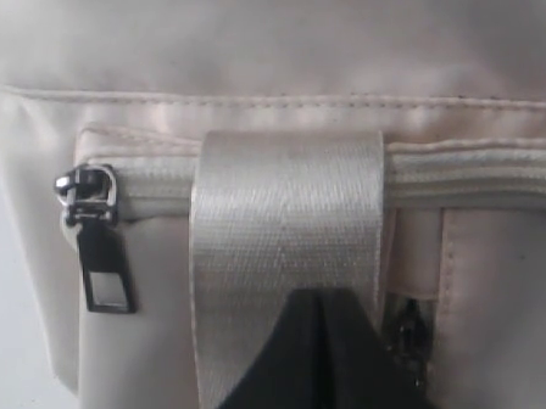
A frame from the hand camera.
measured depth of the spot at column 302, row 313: 10 centimetres.
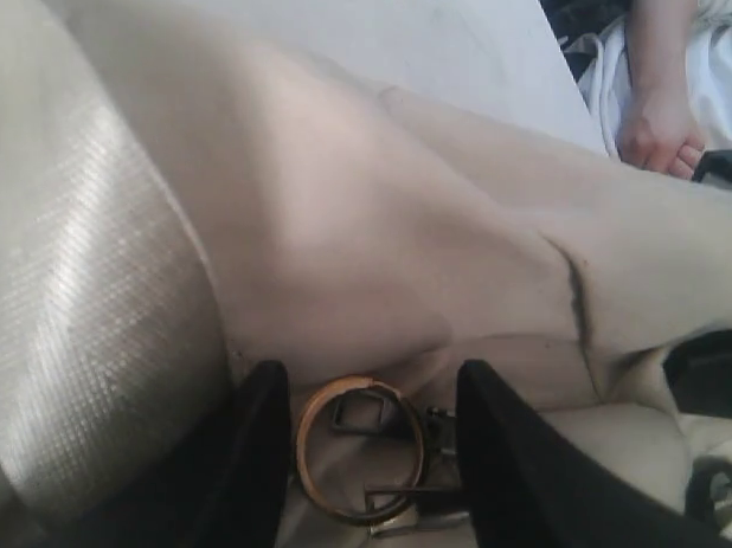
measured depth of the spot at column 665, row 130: 66 centimetres.
